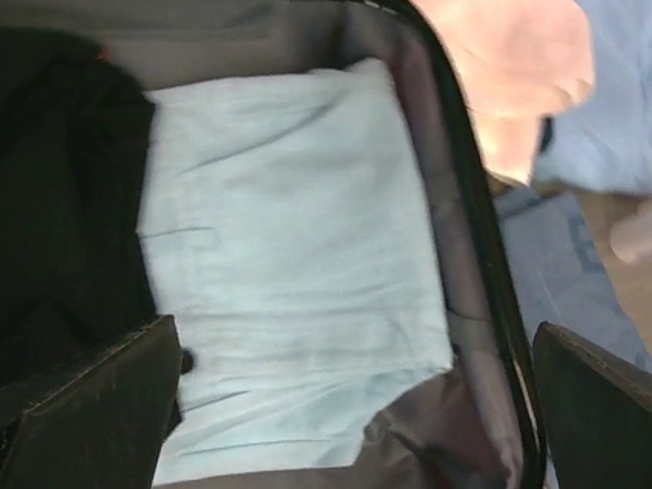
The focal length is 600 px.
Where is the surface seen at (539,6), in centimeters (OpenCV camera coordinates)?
(20.4, -22.7, 56.7)

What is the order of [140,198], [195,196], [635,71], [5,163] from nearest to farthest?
1. [5,163]
2. [140,198]
3. [195,196]
4. [635,71]

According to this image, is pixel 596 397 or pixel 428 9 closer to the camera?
pixel 596 397

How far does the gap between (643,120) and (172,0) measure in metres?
0.469

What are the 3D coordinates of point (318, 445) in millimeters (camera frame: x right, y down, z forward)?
(-5, 146, 434)

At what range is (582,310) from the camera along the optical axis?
1.755 feet

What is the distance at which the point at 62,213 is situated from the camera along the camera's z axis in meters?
0.359

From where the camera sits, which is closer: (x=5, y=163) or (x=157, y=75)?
(x=5, y=163)

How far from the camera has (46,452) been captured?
0.088 metres

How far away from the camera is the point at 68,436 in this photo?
0.310 feet

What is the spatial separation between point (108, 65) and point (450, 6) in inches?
12.19

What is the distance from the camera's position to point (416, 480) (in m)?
0.442

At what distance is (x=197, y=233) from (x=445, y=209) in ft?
0.593

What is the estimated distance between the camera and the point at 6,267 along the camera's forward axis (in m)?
0.344

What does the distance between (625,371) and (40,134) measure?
35.1 centimetres

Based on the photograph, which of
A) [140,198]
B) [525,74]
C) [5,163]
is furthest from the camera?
[525,74]

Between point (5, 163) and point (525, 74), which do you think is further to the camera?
point (525, 74)

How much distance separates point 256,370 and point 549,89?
35.2 centimetres

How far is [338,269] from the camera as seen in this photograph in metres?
0.439

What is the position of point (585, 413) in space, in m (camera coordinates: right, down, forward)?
(0.049, 0.032, 0.110)

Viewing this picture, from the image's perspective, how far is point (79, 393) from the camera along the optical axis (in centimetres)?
9.8

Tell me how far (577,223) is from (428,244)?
203 millimetres

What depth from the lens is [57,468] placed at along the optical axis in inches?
3.60
